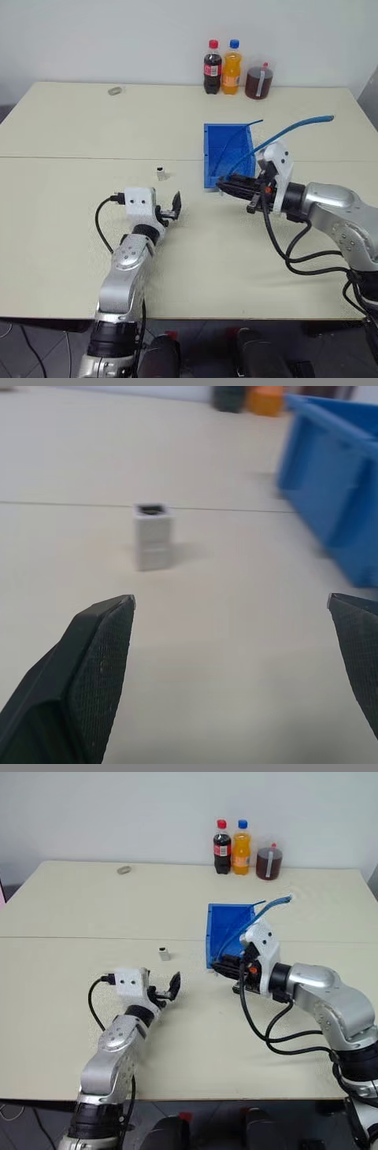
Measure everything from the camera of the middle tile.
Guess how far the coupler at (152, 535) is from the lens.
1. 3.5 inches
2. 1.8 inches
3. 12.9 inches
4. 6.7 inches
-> 4. 6.7 inches
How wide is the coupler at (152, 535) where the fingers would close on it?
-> 0.8 inches
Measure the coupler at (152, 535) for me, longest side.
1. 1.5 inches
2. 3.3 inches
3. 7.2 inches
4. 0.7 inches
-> 1. 1.5 inches
